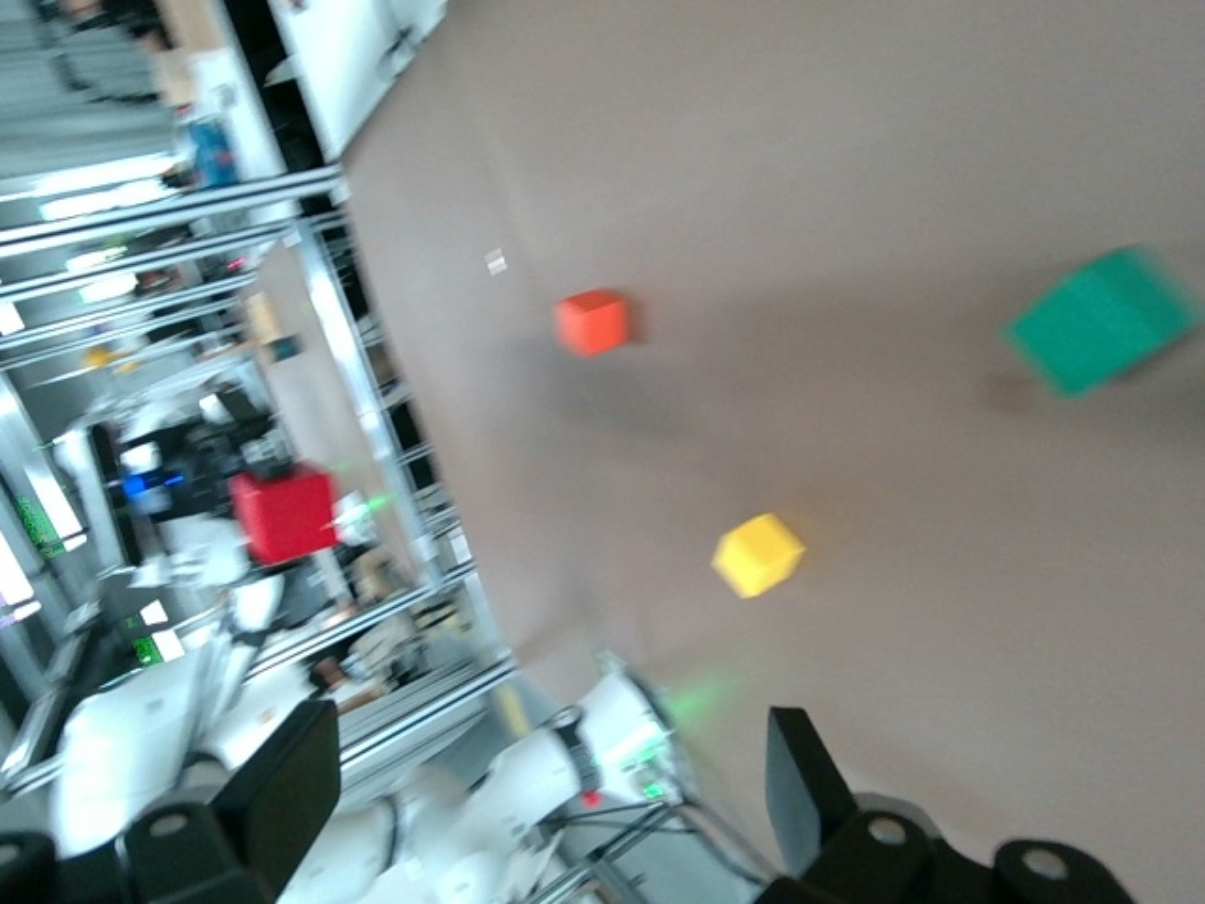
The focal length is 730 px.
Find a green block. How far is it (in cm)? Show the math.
Position in the image: (1119, 309)
Edge pixels: (1072, 273), (1132, 366)
Size in the image = √((1132 − 1072)² + (366 − 273)²) = 111 px
True size ≈ 5.1 cm
Distance from the camera = focal length × true size / size in the image = 730 × 5.1 / 111 = 33.5 cm
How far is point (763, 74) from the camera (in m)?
0.508
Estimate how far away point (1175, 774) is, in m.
0.441
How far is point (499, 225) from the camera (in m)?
0.951
